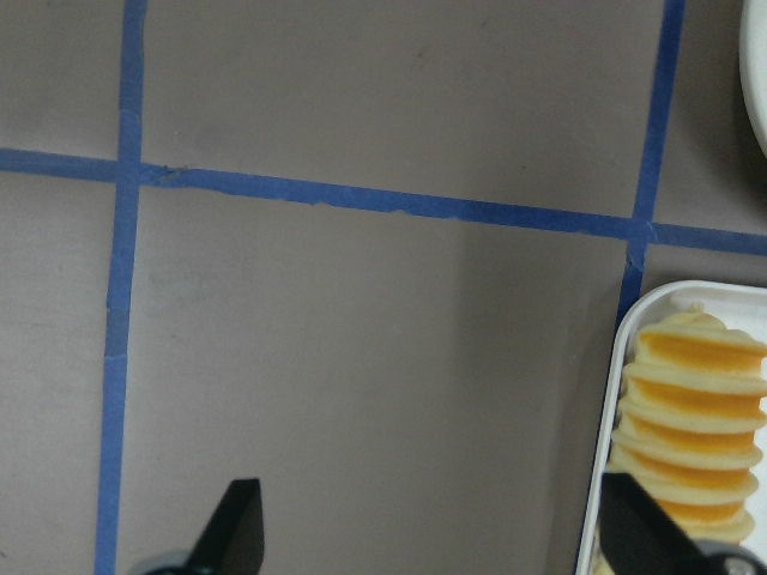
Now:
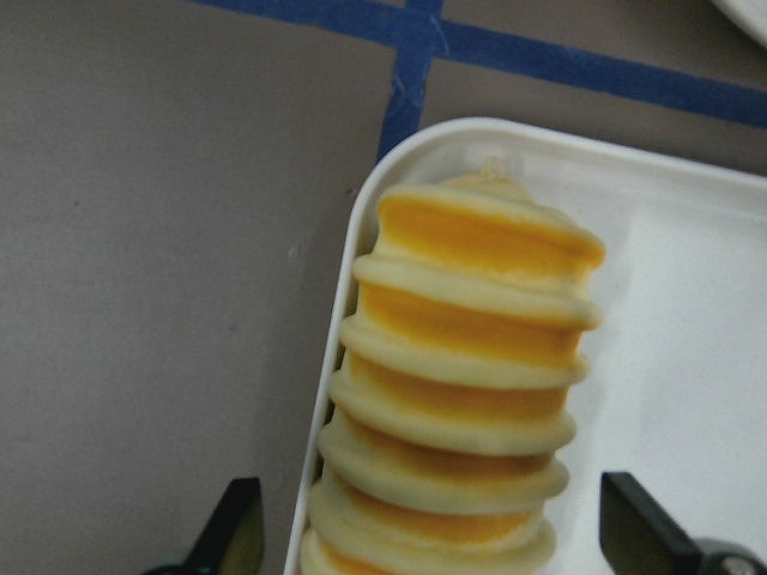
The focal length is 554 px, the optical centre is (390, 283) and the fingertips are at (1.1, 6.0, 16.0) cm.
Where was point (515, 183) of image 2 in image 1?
[714, 316]
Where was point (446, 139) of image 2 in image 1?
[670, 293]
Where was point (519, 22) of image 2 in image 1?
[697, 219]
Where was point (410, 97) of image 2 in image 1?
[637, 266]
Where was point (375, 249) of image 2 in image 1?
[639, 360]
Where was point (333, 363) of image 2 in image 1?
[612, 425]
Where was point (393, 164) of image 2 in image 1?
[642, 311]
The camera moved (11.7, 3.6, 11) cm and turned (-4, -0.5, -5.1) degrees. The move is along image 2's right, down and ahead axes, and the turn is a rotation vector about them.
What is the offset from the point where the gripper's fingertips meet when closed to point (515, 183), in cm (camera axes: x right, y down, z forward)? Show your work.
Match in image 1: (714, 316)
Lens distortion: small
With the camera's turn undone = (714, 316) rotated by (4, 0.5, 5.1) degrees = (717, 306)
Shift in x = 717 - 515 = 202 px
Pixels from centre = 717 - 390 = 327 px
Depth = (focal length * move right - pixels from centre * move ahead) / shift = (554 * 11.7 - 327 * 11) / 202 = (6481.8 - 3597) / 202 = 2884.8 / 202 = 14.3 cm
Right of the camera = (x - centre x) * depth / focal length = (515 - 390) * 14.3 / 554 = 3.2 cm
Down from the camera = (y - centre y) * depth / focal length = (183 - 283) * 14.3 / 554 = -2.6 cm
From the fingertips = (right, down, depth) - fingertips = (3.2, -2.6, 14.3) - (1.1, 6.0, 16.0) = (2.1, -8.6, -1.7) cm
Between the fingers? no
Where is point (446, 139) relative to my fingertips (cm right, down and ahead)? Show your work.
Match in image 1: (670, 293)
Lens distortion: small
With the camera's turn undone = (670, 293) rotated by (4, 0.5, 5.1) degrees = (676, 279)
Shift in x = 676 - 446 = 230 px
Pixels from centre = 676 - 390 = 286 px
Depth = (focal length * move right - pixels from centre * move ahead) / shift = (554 * 11.7 - 286 * 11) / 230 = (6481.8 - 3146) / 230 = 3335.8 / 230 = 14.5 cm
Right of the camera = (x - centre x) * depth / focal length = (446 - 390) * 14.5 / 554 = 1.5 cm
Down from the camera = (y - centre y) * depth / focal length = (139 - 283) * 14.5 / 554 = -3.8 cm
From the fingertips = (right, down, depth) - fingertips = (1.5, -3.8, 14.5) - (1.1, 6.0, 16.0) = (0.4, -9.8, -1.5) cm
Between the fingers? no
